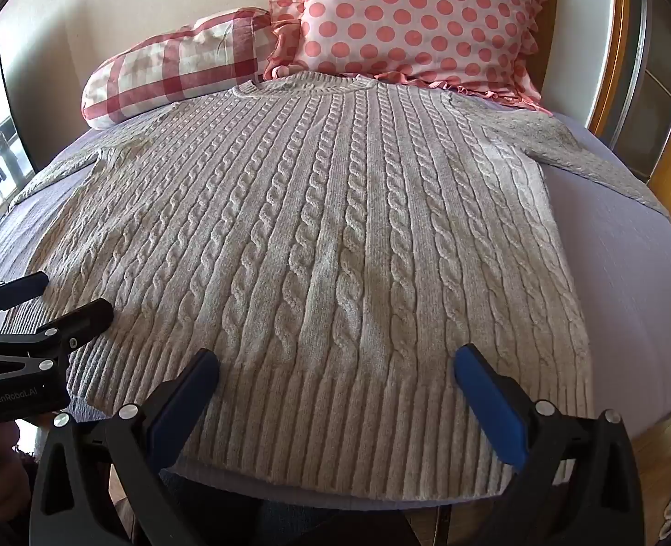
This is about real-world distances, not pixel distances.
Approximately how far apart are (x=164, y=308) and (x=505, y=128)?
375 millimetres

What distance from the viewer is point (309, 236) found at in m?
0.156

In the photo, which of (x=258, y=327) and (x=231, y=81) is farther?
(x=231, y=81)

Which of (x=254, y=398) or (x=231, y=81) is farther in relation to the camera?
(x=231, y=81)

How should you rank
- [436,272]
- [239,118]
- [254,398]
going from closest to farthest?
[254,398] → [436,272] → [239,118]

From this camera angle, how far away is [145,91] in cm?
32.6

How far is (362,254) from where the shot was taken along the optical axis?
145 mm

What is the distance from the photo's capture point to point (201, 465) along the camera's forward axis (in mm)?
88

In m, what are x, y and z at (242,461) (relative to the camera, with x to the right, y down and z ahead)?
(-0.036, 0.073, 0.088)

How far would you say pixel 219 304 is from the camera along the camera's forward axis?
130mm

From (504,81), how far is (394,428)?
547mm

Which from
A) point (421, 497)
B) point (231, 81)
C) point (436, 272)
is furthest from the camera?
point (231, 81)

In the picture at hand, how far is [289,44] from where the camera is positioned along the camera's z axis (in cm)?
32.8

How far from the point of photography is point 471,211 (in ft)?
0.534

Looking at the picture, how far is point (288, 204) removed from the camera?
17.6 cm

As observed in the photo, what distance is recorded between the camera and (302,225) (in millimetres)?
162

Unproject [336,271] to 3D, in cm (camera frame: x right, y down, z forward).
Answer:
(0.0, -0.1, 13.9)

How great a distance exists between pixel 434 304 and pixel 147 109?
0.539 meters

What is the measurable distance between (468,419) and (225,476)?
0.100m

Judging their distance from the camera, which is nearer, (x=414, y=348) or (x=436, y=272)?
(x=414, y=348)

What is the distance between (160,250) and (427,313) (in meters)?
0.156

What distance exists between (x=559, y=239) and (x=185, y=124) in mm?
400

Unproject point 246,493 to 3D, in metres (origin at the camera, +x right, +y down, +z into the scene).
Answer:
(-0.036, 0.088, 0.084)
